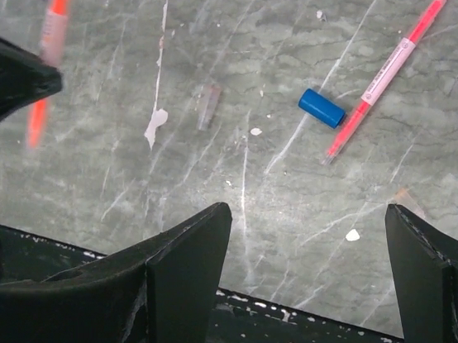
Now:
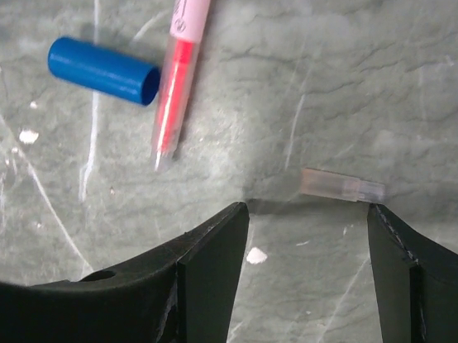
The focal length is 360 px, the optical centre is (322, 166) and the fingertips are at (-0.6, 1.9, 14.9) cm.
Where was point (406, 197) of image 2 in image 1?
[453, 216]
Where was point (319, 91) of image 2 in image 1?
[421, 144]
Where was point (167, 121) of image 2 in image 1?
[339, 140]
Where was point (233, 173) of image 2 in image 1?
[359, 178]
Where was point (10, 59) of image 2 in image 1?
[270, 92]
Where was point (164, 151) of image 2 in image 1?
[329, 157]
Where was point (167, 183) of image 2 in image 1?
[319, 176]
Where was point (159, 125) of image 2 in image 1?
[334, 142]
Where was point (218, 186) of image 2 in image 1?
[348, 184]
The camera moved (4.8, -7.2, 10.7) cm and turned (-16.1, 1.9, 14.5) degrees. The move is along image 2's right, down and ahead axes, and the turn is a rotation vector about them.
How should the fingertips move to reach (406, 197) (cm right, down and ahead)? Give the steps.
In image 1: (453, 216)
Lens distortion: small
Without the rotation = (453, 216) rotated by (16.1, -1.9, -14.5) degrees = (437, 82)
Disparity in y = 82 − 197 = -115 px
Pixels from centre = 82 − 166 = -84 px
Depth = (focal length × move down − pixels from centre × move ahead) / disparity = (360 × (-7.2) − (-84) × 10.7) / (-115) = (-2592 − (-898.8)) / (-115) = -1693.2 / (-115) = 14.7 cm
Right of the camera = (x − centre x) × depth / focal length = (406 − 322) × 14.7 / 360 = 3.4 cm
Down from the camera = (y − centre y) × depth / focal length = (197 − 166) × 14.7 / 360 = 1.3 cm
From the fingertips = (right, down, depth) − fingertips = (3.4, 1.3, 14.7) − (-0.6, 1.9, 14.9) = (4.0, -0.6, -0.2) cm
Between the fingers? maybe
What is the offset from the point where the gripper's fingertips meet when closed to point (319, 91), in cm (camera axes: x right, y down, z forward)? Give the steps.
In image 1: (421, 144)
Lens distortion: small
Without the rotation = (421, 144) rotated by (16.1, -1.9, -14.5) degrees = (392, 15)
Disparity in y = 15 − 91 = -76 px
Pixels from centre = 15 − 166 = -151 px
Depth = (focal length × move down − pixels from centre × move ahead) / disparity = (360 × (-7.2) − (-151) × 10.7) / (-76) = (-2592 − (-1615.7)) / (-76) = -976.3 / (-76) = 12.8 cm
Right of the camera = (x − centre x) × depth / focal length = (319 − 322) × 12.8 / 360 = -0.1 cm
Down from the camera = (y − centre y) × depth / focal length = (91 − 166) × 12.8 / 360 = -2.7 cm
From the fingertips = (right, down, depth) − fingertips = (-0.1, -2.7, 12.8) − (-0.6, 1.9, 14.9) = (0.5, -4.6, -2.1) cm
Between the fingers? no
